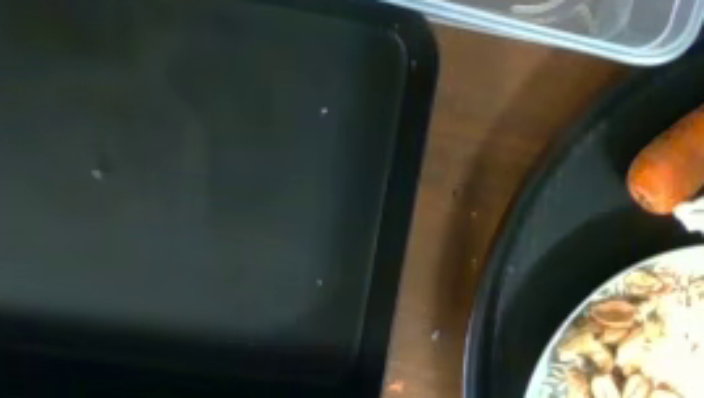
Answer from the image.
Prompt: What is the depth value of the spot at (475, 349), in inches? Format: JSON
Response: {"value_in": 15.2}

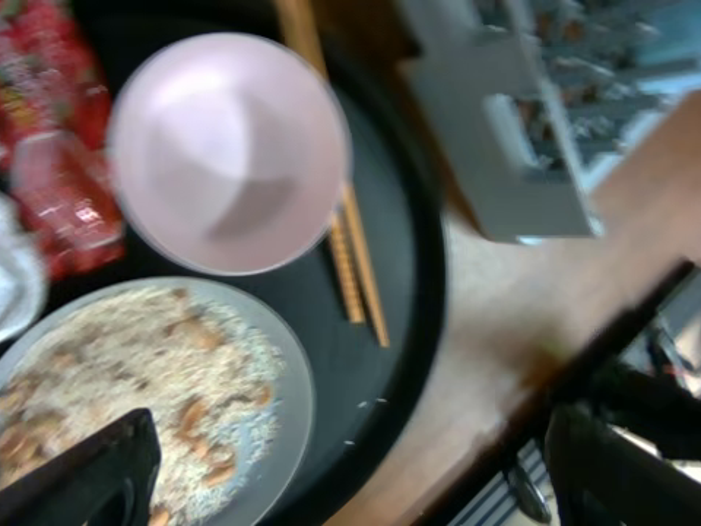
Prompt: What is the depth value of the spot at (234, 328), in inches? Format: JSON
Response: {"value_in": 11.6}

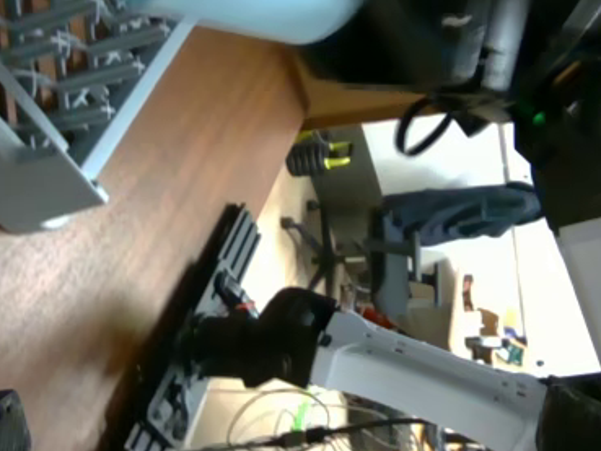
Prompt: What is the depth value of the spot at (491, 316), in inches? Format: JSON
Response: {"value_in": 124.3}

